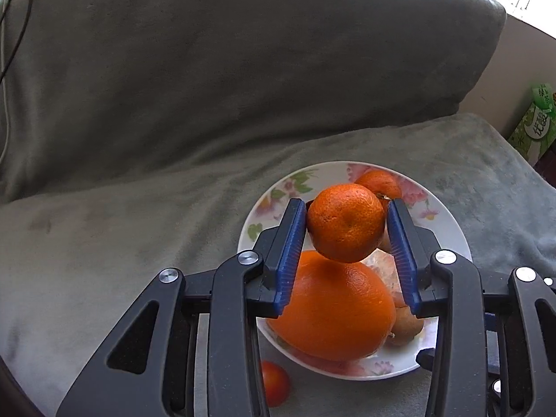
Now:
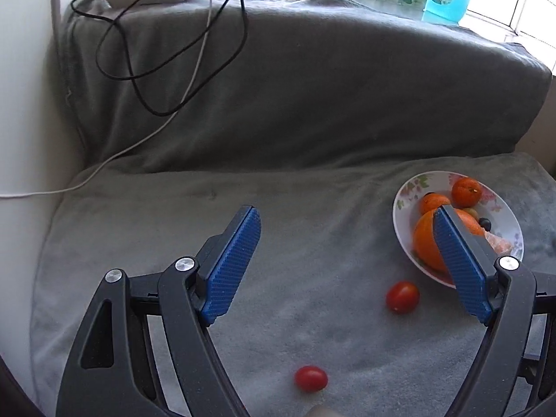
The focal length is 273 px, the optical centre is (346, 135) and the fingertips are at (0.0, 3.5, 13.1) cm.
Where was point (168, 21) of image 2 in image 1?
out of view
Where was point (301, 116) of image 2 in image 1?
[123, 103]
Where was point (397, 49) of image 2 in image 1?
out of view
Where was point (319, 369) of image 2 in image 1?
out of view
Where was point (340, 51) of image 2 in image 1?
out of view
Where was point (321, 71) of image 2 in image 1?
[126, 33]
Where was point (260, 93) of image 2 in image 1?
[65, 83]
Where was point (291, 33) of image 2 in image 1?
out of view
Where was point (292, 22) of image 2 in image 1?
out of view
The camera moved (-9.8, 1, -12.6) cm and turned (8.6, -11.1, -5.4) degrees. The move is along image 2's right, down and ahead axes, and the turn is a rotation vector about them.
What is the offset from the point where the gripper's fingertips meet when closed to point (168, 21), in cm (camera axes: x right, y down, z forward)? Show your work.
Match in image 1: out of view, so can't triangulate
Depth ≈ 22.6 cm
Right of the camera ≈ -19.0 cm
Down from the camera ≈ -12.2 cm
Offset = (right, down, depth) − fingertips = (-19.0, -12.2, 22.6) − (0.0, 3.5, 13.1) = (-19.0, -15.7, 9.5) cm
Between the fingers? no
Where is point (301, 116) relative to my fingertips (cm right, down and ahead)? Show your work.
Match in image 1: (123, 103)
Lens distortion: too large to triangulate
Depth ≈ 33.9 cm
Right of the camera ≈ -5.8 cm
Down from the camera ≈ -2.4 cm
Offset = (right, down, depth) − fingertips = (-5.8, -2.4, 33.9) − (0.0, 3.5, 13.1) = (-5.8, -5.9, 20.8) cm
Between the fingers? no
